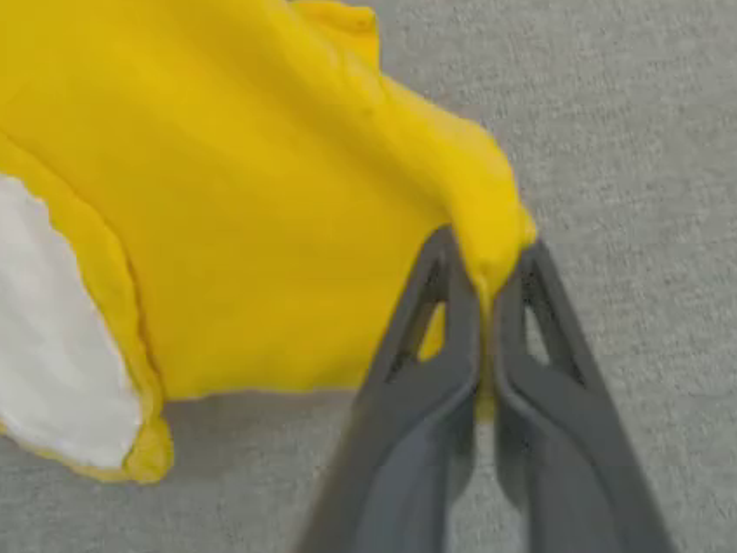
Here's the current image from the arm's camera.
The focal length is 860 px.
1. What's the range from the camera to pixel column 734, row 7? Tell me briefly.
Approximately 8.7 in.
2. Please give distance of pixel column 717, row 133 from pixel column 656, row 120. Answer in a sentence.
They're about 0.6 in apart.
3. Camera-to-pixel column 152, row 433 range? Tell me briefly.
Roughly 7.1 in from the viewpoint.
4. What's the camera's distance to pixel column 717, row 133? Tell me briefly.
Depth: 8.3 in.
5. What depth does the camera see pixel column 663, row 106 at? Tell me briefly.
Estimated at 8.5 in.
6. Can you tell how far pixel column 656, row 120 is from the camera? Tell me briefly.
Roughly 8.5 in.
